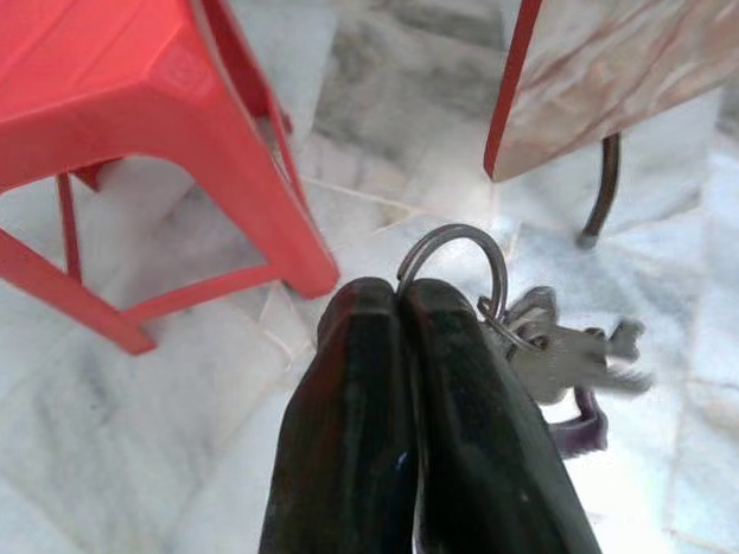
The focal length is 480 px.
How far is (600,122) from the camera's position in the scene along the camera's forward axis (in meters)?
0.463

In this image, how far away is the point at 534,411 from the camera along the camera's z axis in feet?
0.209

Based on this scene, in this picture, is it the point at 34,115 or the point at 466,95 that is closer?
the point at 34,115

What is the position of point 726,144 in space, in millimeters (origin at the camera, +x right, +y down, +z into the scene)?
(577, -215, 770)

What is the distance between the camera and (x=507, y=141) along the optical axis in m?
0.415

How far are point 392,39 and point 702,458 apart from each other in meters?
0.810

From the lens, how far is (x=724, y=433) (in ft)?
2.075

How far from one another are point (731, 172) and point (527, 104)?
1.921 feet

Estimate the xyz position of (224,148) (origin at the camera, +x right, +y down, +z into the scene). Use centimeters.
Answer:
(-11.6, -10.2, 37.6)

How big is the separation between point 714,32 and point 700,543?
1.901 feet

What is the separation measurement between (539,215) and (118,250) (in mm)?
673

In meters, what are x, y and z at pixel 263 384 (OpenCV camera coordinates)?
(-0.150, 0.151, 0.670)

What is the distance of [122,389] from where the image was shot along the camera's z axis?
2.225 feet

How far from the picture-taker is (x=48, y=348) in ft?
2.307

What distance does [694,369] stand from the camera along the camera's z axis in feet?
2.164

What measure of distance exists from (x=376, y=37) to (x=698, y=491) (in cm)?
85.6

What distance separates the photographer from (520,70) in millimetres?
335

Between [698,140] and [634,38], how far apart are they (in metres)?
0.536

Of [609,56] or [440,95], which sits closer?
[609,56]

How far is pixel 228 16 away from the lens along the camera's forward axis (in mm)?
576

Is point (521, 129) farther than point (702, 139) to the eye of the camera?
No

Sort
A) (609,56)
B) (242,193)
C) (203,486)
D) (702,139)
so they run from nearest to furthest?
(609,56) → (242,193) → (203,486) → (702,139)

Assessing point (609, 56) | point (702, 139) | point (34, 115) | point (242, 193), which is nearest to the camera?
point (34, 115)
